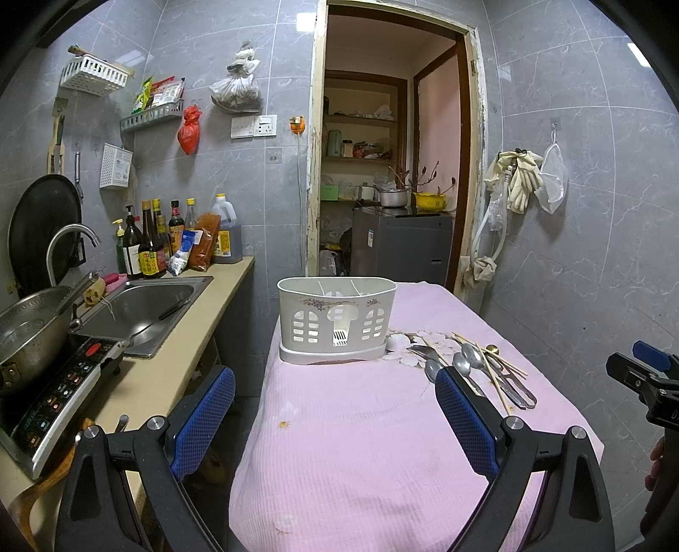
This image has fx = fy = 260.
The camera is separated from pixel column 182, row 429 by 6.5 cm.
Comparing pixel column 261, row 162 and pixel column 390, row 244, the smaller distance from the camera belongs to pixel column 261, row 162.
The distance between the lens and pixel column 340, row 141 is 196.6 cm.
Between pixel column 535, row 257 and pixel column 484, row 275, the greater distance from the camera belongs to pixel column 484, row 275.
Pixel column 186, row 363 has a depth from the camera of 38.3 cm.
Measured in 3D, the distance from pixel column 484, row 275 to pixel column 390, row 244 is 57.9 cm.
The 3D distance between pixel column 182, row 429 and pixel column 186, row 363 comes to 38.6 cm.
